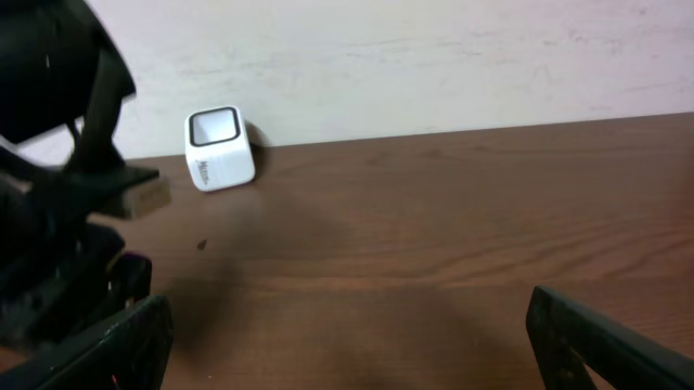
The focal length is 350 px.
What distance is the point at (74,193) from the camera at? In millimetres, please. 195 millimetres, roughly.
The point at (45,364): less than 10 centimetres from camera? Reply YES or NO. YES.
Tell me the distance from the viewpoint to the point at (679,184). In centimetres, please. 39.7 centimetres, roughly.
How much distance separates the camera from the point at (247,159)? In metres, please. 0.490 metres or so.
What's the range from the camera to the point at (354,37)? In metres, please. Its depth is about 0.522 metres.
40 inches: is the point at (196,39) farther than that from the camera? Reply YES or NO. NO.
